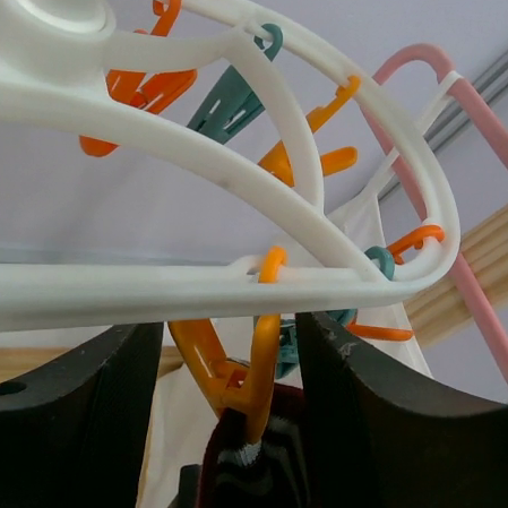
1. In this image, is the orange clip at column 413, row 242 less than 9.1 cm from the tips of the fingers? Yes or no?
yes
2. Quick sanity check: is the orange clothespin at column 230, row 384 closer than 5 cm to the end effector tips? Yes or no?
yes
